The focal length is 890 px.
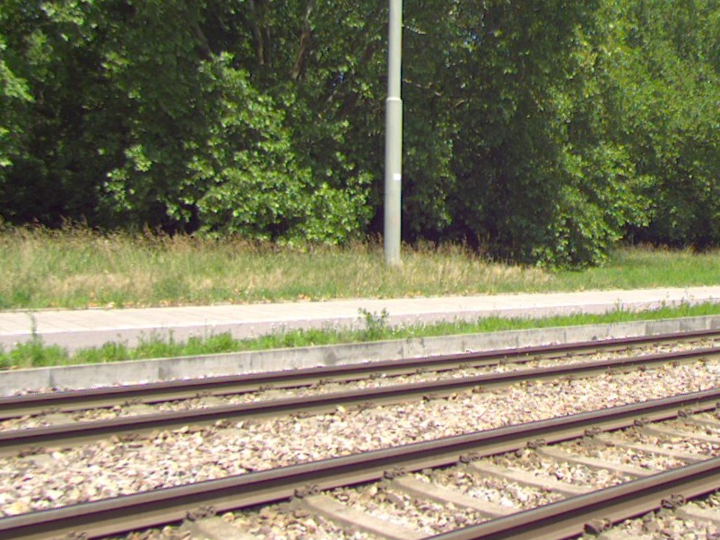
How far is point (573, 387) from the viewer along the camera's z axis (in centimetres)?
804

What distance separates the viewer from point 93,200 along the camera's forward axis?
29.1m

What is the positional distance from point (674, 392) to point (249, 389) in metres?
3.93

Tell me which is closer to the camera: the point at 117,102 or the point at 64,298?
the point at 64,298

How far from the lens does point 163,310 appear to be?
13.0 metres

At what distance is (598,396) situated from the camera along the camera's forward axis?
25.2ft

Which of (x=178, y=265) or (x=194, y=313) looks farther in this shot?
(x=178, y=265)

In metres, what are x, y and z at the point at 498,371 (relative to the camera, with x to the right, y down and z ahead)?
(1.51, 1.06, 9.52)

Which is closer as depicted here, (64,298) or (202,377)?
(202,377)

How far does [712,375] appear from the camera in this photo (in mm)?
9125

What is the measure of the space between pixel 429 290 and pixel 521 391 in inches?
372

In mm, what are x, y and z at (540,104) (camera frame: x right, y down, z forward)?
(6069, -5342, 29331)

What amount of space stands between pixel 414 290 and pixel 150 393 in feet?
32.4

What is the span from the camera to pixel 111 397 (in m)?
7.55

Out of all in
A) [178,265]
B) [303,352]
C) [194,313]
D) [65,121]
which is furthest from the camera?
[65,121]

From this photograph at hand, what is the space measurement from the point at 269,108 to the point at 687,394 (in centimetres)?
2019

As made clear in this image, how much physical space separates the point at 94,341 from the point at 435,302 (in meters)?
7.06

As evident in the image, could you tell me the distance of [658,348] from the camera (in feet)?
38.7

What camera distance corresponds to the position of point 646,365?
31.0ft

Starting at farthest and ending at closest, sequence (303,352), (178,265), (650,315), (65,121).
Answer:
(65,121), (178,265), (650,315), (303,352)

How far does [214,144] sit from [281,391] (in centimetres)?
1713

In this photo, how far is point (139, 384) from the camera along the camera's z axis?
765 centimetres

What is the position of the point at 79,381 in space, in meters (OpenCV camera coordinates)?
(-2.49, 0.96, 8.21)
